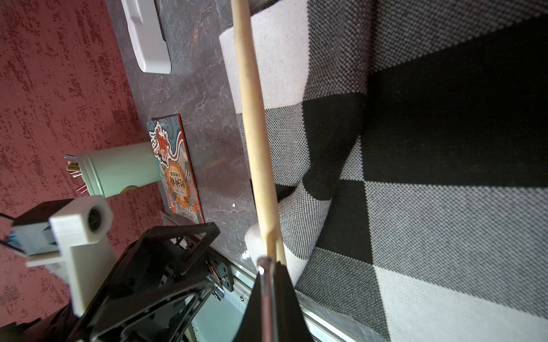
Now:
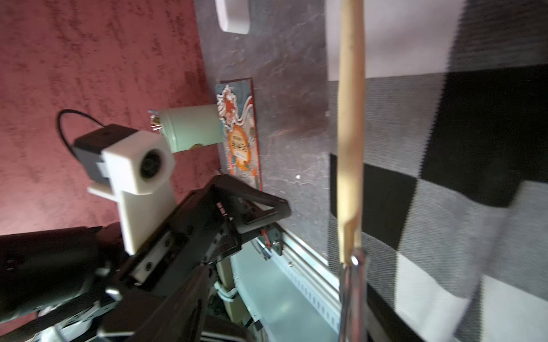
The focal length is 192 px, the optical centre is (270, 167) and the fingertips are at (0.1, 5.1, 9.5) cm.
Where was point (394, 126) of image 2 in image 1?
[287, 149]
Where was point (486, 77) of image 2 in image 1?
[327, 104]
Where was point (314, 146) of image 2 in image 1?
[242, 174]
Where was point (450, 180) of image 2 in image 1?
[326, 190]
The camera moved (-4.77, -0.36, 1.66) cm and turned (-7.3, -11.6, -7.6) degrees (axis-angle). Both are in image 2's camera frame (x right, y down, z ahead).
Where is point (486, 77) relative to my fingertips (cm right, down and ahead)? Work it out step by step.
In image 1: (327, 104)
Lens distortion: small
With the camera's turn undone = (327, 104) rotated by (7.3, 11.6, 7.6) degrees = (388, 80)
Shift in x = 388 - 486 = -98 px
Pixels from centre = 388 - 270 = 118 px
Depth = (focal length × move right - pixels from centre × move ahead) / shift = (192 × (-4.77) - 118 × 1.66) / (-98) = (-915.84 - 195.88) / (-98) = -1111.72 / (-98) = 11.3 cm
Right of the camera ≈ 12.8 cm
Down from the camera ≈ -4.9 cm
From the fingertips = (right, down, depth) - fingertips = (12.8, -4.9, 11.3) - (0.1, 5.1, 9.5) = (12.7, -10.0, 1.8) cm
Between the fingers? no
